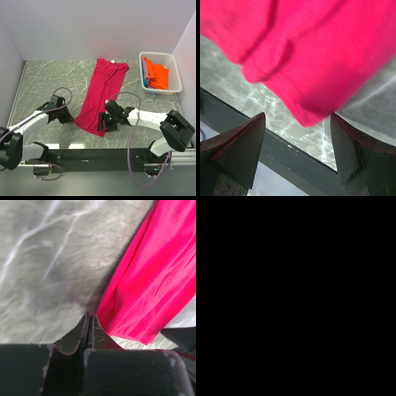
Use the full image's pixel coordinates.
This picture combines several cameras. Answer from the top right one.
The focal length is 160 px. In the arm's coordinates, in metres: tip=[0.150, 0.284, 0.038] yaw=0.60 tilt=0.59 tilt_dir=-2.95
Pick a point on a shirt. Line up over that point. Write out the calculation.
Shirt: at (324, 53)
Where the gripper would land: (307, 105)
Error right in the image ≈ 0.012 m
Error up in the image ≈ 0.056 m
Image right, in the arm's axes = (cos(yaw), sin(yaw)) = (cos(0.60), sin(0.60)) = (0.825, 0.565)
Image up, in the arm's axes = (-sin(yaw), cos(yaw)) = (-0.565, 0.825)
Move = error right × image right + error up × image up = 0.012 × (0.825, 0.565) + 0.056 × (-0.565, 0.825) = (-0.022, 0.053) m
Goal = tip + move = (0.150, 0.284) + (-0.022, 0.053) = (0.128, 0.337) m
Length of the move = √((-0.022)² + 0.053²) = 0.057 m
Lined up to begin with (within 0.02 m)? 0.057 ≥ 0.02, so no
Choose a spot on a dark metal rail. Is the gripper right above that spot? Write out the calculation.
Dark metal rail: at (291, 159)
Where the gripper would land: (307, 105)
Error right in the image ≈ -0.032 m
Error up in the image ≈ -0.132 m
Image right, in the arm's axes = (cos(yaw), sin(yaw)) = (cos(0.60), sin(0.60)) = (0.825, 0.565)
Image up, in the arm's axes = (-sin(yaw), cos(yaw)) = (-0.565, 0.825)
Move = error right × image right + error up × image up = -0.032 × (0.825, 0.565) + (-0.132) × (-0.565, 0.825) = (0.048, -0.127) m
Goal = tip + move = (0.150, 0.284) + (0.048, -0.127) = (0.198, 0.157) m
Length of the move = √(0.048² + (-0.127)²) = 0.136 m
Lined up (within 0.02 m)? 0.136 ≥ 0.02, so no
